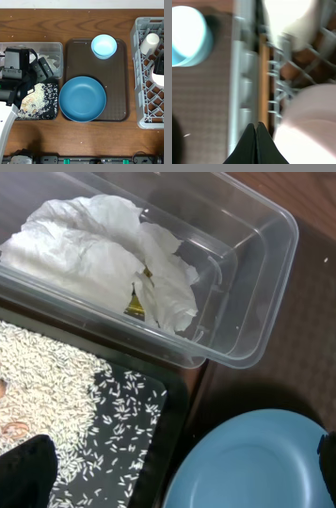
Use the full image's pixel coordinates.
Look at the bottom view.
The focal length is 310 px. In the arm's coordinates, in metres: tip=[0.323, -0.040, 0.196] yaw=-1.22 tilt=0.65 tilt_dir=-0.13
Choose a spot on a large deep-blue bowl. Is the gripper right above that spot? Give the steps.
Large deep-blue bowl: at (260, 464)
Spot straight below the gripper: (112, 399)
Gap right in the picture ~ 0.154 m
Gap up in the picture ~ -0.069 m
Picture right, in the arm's axes = (cos(yaw), sin(yaw)) = (cos(-1.22), sin(-1.22)) = (0.344, -0.939)
Picture up, in the arm's axes = (-sin(yaw), cos(yaw)) = (0.939, 0.344)
Move = gap right * picture right + gap up * picture up = 0.154 * (0.344, -0.939) + (-0.069) * (0.939, 0.344) = (-0.012, -0.168) m
Goal = tip + move = (0.323, -0.040) + (-0.012, -0.168) = (0.311, -0.208) m
Length of the move = sqrt((-0.012)**2 + (-0.168)**2) = 0.168 m
Lined up (within 0.02 m)? 0.168 >= 0.02, so no
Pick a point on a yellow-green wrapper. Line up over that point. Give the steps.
Yellow-green wrapper: at (134, 304)
Spot straight below the gripper: (112, 399)
Gap right in the picture ~ 0.009 m
Gap up in the picture ~ 0.080 m
Picture right, in the arm's axes = (cos(yaw), sin(yaw)) = (cos(-1.22), sin(-1.22)) = (0.344, -0.939)
Picture up, in the arm's axes = (-sin(yaw), cos(yaw)) = (0.939, 0.344)
Move = gap right * picture right + gap up * picture up = 0.009 * (0.344, -0.939) + 0.080 * (0.939, 0.344) = (0.078, 0.019) m
Goal = tip + move = (0.323, -0.040) + (0.078, 0.019) = (0.401, -0.021) m
Length of the move = sqrt(0.078**2 + 0.019**2) = 0.080 m
Lined up before moving (within 0.02 m)? 0.080 >= 0.02, so no
